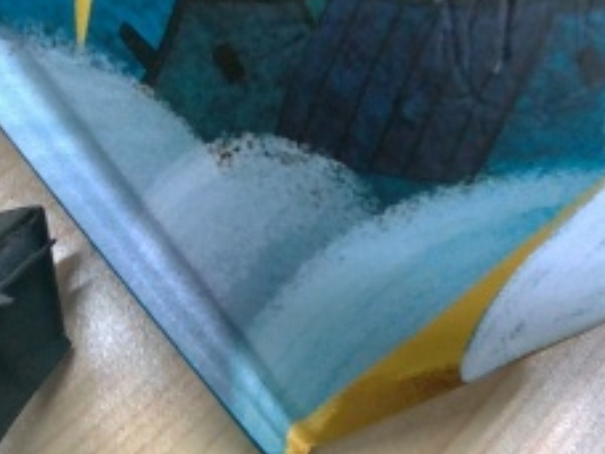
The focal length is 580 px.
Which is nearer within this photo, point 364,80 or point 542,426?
point 364,80

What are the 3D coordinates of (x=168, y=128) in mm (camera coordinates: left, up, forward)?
(18, 13, 79)

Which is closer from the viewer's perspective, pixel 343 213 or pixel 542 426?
pixel 343 213

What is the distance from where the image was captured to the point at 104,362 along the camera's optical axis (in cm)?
9.5

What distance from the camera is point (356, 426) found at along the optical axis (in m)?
0.093

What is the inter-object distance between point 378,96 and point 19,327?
5.4 centimetres

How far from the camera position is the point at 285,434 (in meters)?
0.089

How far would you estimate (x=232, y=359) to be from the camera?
0.083 metres

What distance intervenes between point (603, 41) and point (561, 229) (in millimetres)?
22

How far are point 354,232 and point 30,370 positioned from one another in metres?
0.047

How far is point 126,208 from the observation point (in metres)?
0.082

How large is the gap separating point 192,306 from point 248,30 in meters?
0.038

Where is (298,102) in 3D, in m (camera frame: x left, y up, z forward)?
(0.001, 0.016, 0.074)

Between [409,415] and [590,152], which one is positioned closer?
[590,152]

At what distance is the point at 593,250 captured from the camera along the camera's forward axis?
7.6cm

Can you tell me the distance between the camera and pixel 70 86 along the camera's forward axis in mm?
79

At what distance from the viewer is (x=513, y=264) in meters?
0.072

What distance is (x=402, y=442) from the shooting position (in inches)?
3.84

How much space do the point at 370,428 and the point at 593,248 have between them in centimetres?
4.7

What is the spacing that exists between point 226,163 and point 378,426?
52mm

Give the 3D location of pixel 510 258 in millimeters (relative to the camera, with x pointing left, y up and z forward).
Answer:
(-26, -4, 72)
